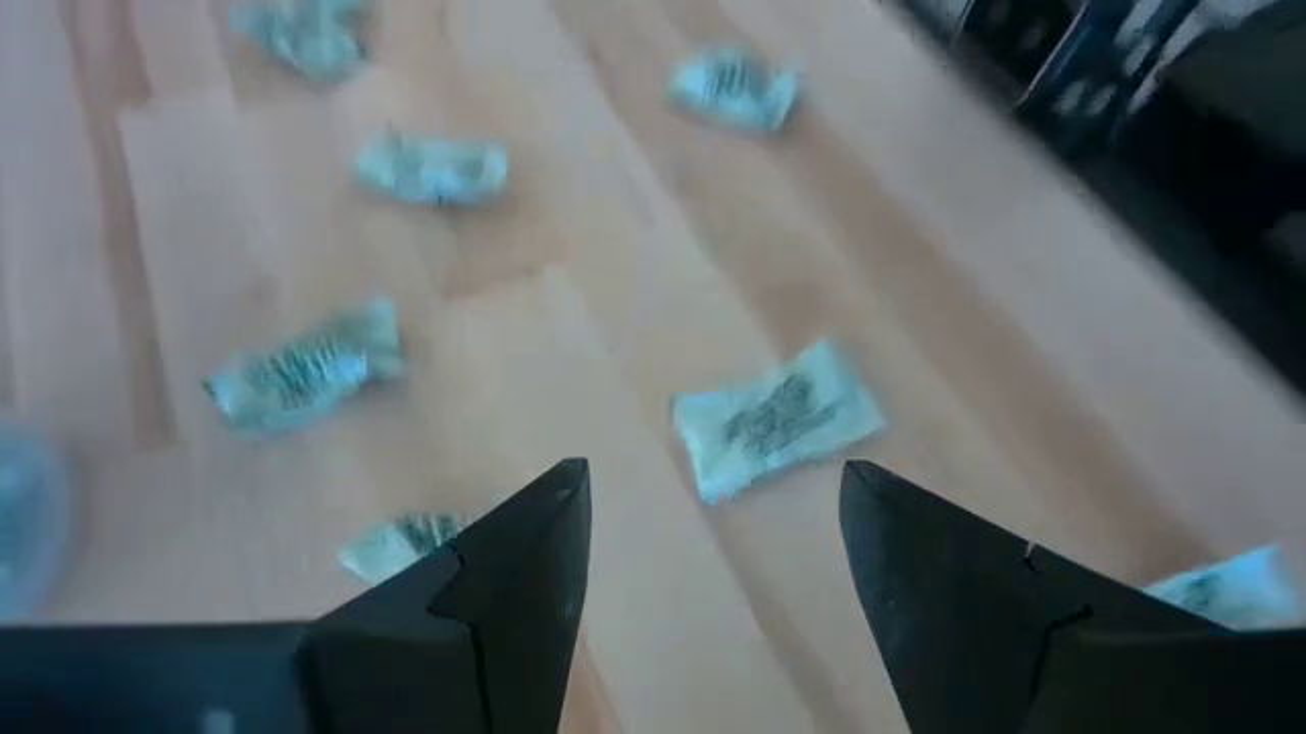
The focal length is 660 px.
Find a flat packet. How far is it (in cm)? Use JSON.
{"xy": [778, 416], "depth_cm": 19.9}
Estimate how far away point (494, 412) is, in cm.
20.2
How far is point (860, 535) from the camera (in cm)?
9.7
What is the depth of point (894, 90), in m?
0.271
